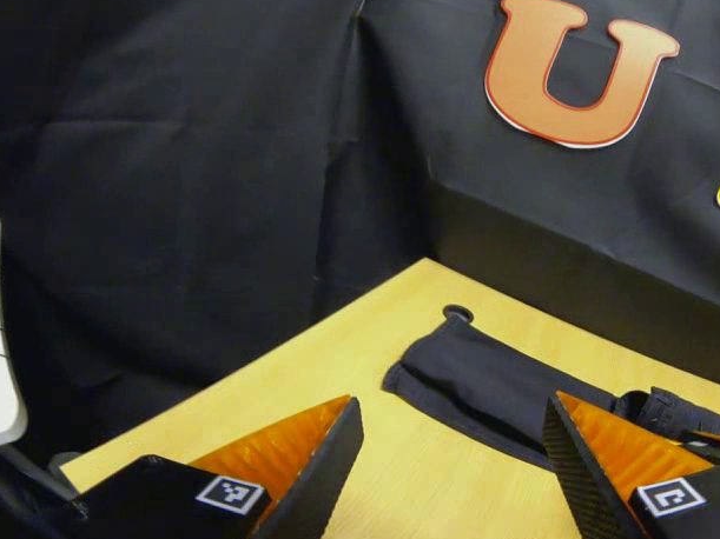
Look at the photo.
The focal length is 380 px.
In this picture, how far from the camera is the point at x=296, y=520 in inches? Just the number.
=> 3.1
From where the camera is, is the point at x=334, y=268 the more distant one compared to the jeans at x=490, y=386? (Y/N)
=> Y
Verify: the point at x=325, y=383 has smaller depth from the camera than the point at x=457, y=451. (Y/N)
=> N
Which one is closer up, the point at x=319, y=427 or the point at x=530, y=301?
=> point at x=319, y=427
